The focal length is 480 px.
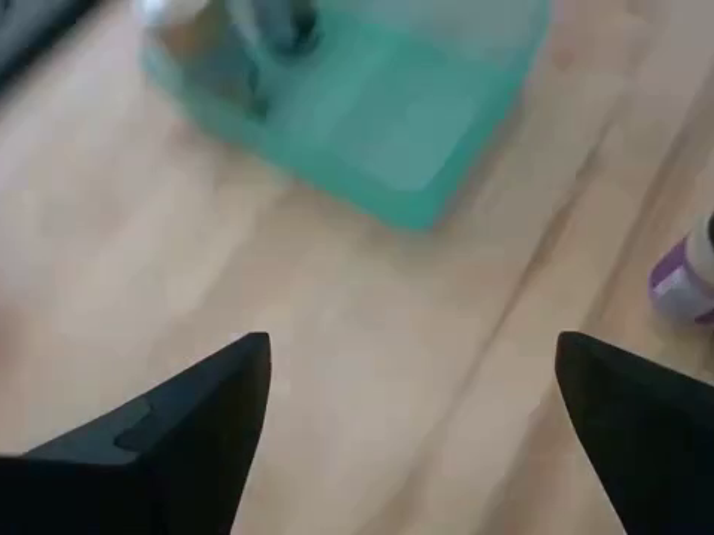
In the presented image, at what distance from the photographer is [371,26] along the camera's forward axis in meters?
0.432

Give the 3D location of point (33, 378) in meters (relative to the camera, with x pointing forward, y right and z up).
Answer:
(0.342, -0.229, -0.079)

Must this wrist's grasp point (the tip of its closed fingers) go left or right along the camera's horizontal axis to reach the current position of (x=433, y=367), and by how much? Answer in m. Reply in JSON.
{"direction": "right", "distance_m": 0.037}

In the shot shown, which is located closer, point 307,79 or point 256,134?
point 256,134

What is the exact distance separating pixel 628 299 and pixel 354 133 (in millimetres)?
234

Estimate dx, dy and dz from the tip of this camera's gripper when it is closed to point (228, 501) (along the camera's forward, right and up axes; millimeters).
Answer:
(-25, -34, -21)

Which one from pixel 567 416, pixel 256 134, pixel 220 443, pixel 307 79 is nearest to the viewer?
pixel 220 443

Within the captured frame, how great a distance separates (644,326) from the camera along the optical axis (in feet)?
0.988

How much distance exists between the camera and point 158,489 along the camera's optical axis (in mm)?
61

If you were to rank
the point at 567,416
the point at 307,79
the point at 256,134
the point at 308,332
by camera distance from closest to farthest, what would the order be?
1. the point at 567,416
2. the point at 308,332
3. the point at 256,134
4. the point at 307,79

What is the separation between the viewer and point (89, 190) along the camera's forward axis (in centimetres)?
40.0

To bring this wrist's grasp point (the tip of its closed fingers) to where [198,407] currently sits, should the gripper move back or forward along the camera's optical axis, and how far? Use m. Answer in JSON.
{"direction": "back", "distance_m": 0.038}

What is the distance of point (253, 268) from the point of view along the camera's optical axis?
0.353m

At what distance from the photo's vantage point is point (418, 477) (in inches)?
11.21

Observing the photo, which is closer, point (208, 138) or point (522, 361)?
point (522, 361)

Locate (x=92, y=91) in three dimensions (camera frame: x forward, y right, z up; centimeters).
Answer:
(44.3, -24.1, 16.1)

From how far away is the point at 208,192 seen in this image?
1.261 ft

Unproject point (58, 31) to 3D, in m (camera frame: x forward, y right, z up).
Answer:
(0.470, -0.289, 0.229)

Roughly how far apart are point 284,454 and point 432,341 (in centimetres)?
11.8

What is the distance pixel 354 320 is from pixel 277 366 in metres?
0.060

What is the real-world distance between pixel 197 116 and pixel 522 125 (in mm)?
267

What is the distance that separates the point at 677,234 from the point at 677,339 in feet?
0.246

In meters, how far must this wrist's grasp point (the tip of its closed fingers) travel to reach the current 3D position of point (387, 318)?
0.217

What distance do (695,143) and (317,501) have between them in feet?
1.186

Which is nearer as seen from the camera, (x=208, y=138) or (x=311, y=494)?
(x=311, y=494)

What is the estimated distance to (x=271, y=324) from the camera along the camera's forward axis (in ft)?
1.097

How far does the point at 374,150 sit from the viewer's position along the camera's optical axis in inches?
14.94
